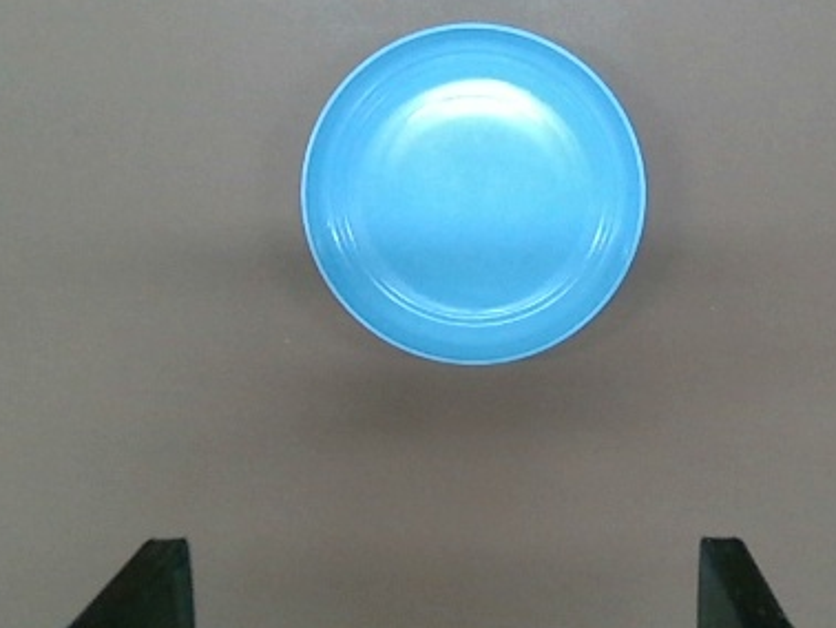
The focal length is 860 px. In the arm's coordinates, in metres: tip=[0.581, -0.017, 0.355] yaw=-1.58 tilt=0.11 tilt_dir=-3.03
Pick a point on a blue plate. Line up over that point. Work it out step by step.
Blue plate: pixel (474, 166)
Where the gripper would land: (476, 223)
Offset right in the image ≈ 0.000 m
Offset up in the image ≈ 0.033 m
Image right, in the arm's axes = (cos(yaw), sin(yaw)) = (cos(-1.58), sin(-1.58)) = (-0.009, -1.000)
Image up, in the arm's axes = (-sin(yaw), cos(yaw)) = (1.000, -0.009)
Move = offset right × image right + offset up × image up = 0.000 × (-0.009, -1.000) + 0.033 × (1.000, -0.009) = (0.033, 0.000) m
New position = tip + move = (0.581, -0.017) + (0.033, 0.000) = (0.614, -0.017) m
Length of the move = √(0.033² + 0.000²) = 0.033 m
Already lined up (within 0.02 m)? 0.033 ≥ 0.02, so no
